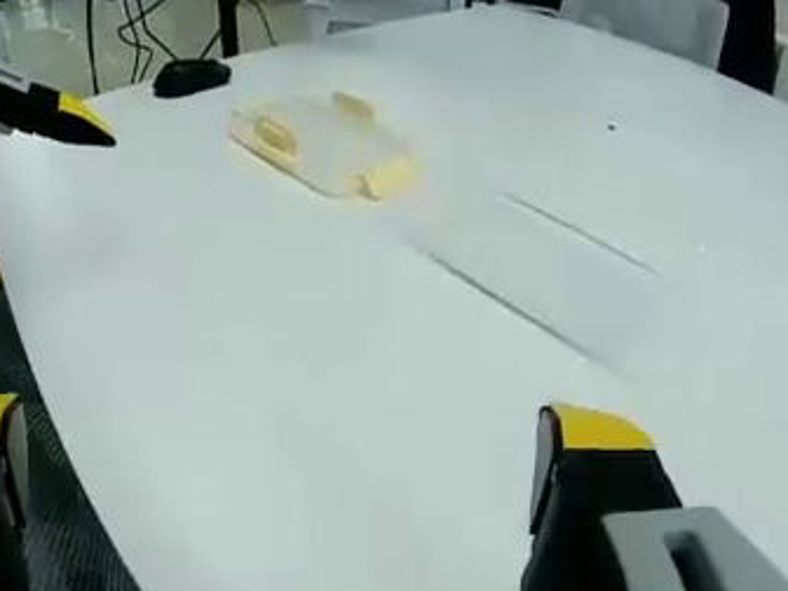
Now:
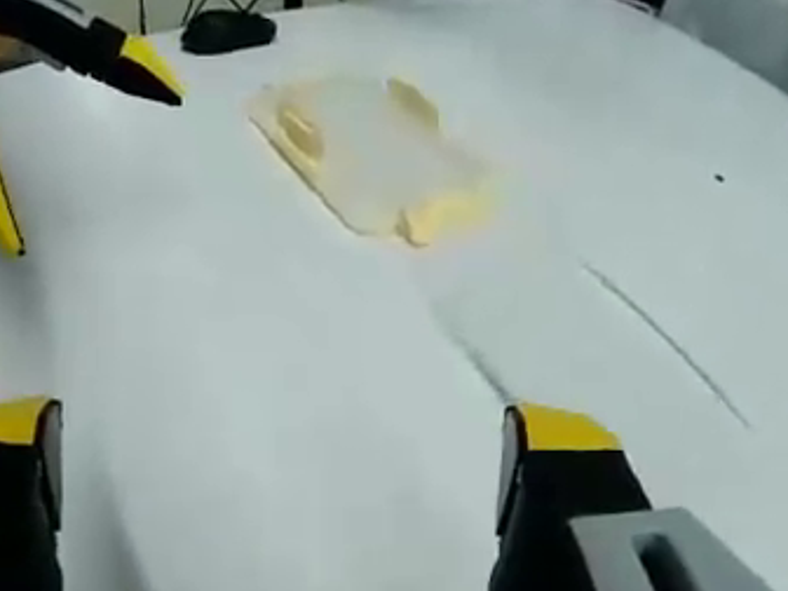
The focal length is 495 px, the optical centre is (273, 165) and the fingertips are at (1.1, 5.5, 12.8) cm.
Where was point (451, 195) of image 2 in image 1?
[393, 163]
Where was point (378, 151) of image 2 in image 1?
[334, 143]
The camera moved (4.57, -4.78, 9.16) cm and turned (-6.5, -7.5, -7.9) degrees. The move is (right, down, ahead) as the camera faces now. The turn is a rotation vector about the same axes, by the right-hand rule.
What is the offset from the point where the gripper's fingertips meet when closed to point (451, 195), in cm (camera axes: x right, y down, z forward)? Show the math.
In image 1: (393, 163)
Lens distortion: small
With the camera's turn undone = (393, 163) rotated by (6.5, 7.5, 7.9) degrees = (468, 127)
Shift in y = 127 - 195 = -68 px
Pixels from centre = 127 - 165 = -38 px
Depth = (focal length * move down - pixels from centre * move ahead) / shift = (495 * (-4.78) - (-38) * 9.16) / (-68) = (-2366.1 - (-348.08)) / (-68) = -2018.02 / (-68) = 29.7 cm
Right of the camera: about 11.2 cm
Down from the camera: about 1.9 cm
Offset = (right, down, depth) - fingertips = (11.2, 1.9, 29.7) - (1.1, 5.5, 12.8) = (10.1, -3.6, 16.9) cm
Between the fingers? no
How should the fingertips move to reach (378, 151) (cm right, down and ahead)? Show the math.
In image 1: (334, 143)
Lens distortion: small
With the camera's turn undone = (334, 143) rotated by (6.5, 7.5, 7.9) degrees = (409, 99)
Shift in y = 99 - 151 = -52 px
Pixels from centre = 99 - 165 = -66 px
Depth = (focal length * move down - pixels from centre * move ahead) / shift = (495 * (-4.78) - (-66) * 9.16) / (-52) = (-2366.1 - (-604.56)) / (-52) = -1761.54 / (-52) = 33.9 cm
Right of the camera = (x - centre x) * depth / focal length = (378 - 273) * 33.9 / 495 = 7.2 cm
Down from the camera = (y - centre y) * depth / focal length = (151 - 165) * 33.9 / 495 = -1.0 cm
Offset = (right, down, depth) - fingertips = (7.2, -1.0, 33.9) - (1.1, 5.5, 12.8) = (6.1, -6.5, 21.1) cm
Between the fingers? no
